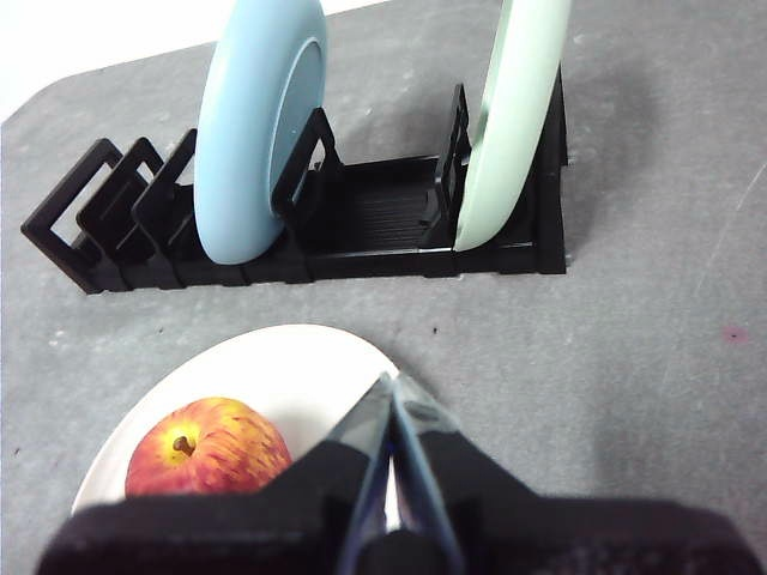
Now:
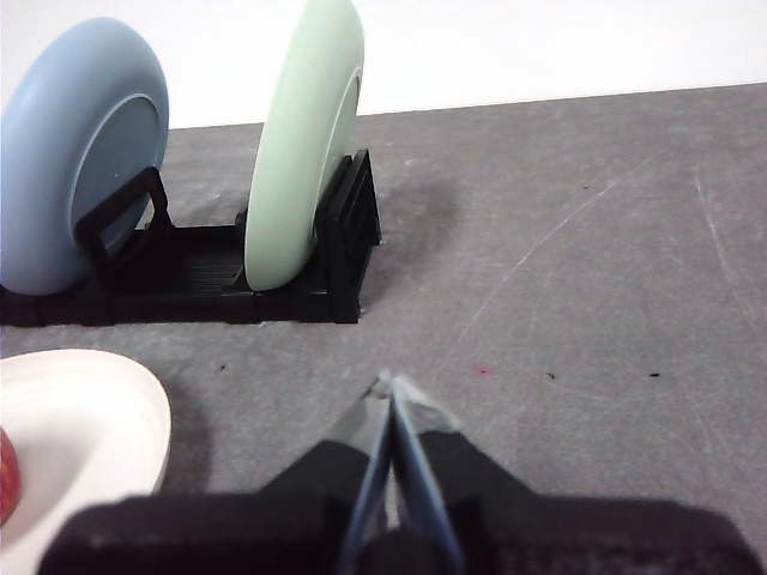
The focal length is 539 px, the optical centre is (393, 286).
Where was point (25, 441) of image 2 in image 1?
[277, 415]
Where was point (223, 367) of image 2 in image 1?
[435, 329]
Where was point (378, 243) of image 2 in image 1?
[566, 163]
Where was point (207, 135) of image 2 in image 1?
[334, 27]
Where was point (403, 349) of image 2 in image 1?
[629, 306]
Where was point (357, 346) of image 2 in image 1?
[574, 303]
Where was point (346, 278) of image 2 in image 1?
[558, 231]
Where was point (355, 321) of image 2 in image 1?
[563, 271]
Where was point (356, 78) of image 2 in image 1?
out of view
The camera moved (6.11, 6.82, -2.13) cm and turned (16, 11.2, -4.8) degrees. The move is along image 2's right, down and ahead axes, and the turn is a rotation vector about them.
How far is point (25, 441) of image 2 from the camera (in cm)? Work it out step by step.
In image 1: (277, 415)
Lens distortion: small
Corrected for the turn = (277, 415) rotated by (-16, -11.2, 4.8) degrees = (118, 590)
Parallax in y = 590 - 441 = 149 px
Pixels from centre = 590 - 286 = 304 px
Depth = (focal length * move down - pixels from centre * move ahead) / parallax = (539 * 6.82 - 304 * (-2.13)) / 149 = (3675.98 - (-647.52)) / 149 = 4323.5 / 149 = 29.0 cm
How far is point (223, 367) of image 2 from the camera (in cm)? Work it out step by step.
In image 1: (435, 329)
Lens distortion: small
Corrected for the turn = (435, 329) rotated by (-16, -11.2, 4.8) degrees = (317, 488)
Parallax in y = 488 - 367 = 121 px
Pixels from centre = 488 - 286 = 202 px
Depth = (focal length * move down - pixels from centre * move ahead) / parallax = (539 * 6.82 - 202 * (-2.13)) / 121 = (3675.98 - (-430.26)) / 121 = 4106.24 / 121 = 33.9 cm
